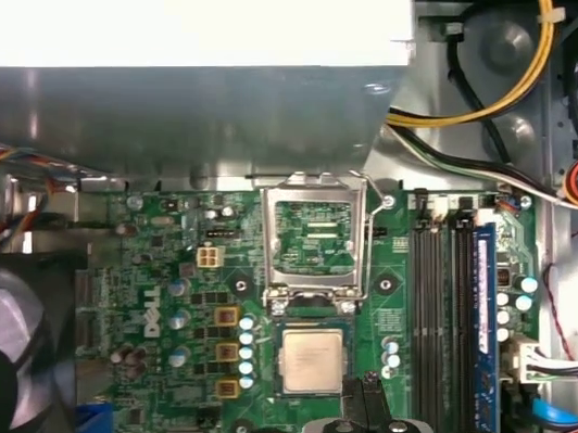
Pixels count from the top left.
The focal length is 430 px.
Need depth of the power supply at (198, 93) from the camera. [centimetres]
10.3
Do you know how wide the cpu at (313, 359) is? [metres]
0.033
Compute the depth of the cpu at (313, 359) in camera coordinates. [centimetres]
21.9
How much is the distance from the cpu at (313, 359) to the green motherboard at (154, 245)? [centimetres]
10.2
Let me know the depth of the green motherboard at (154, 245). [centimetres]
22.4
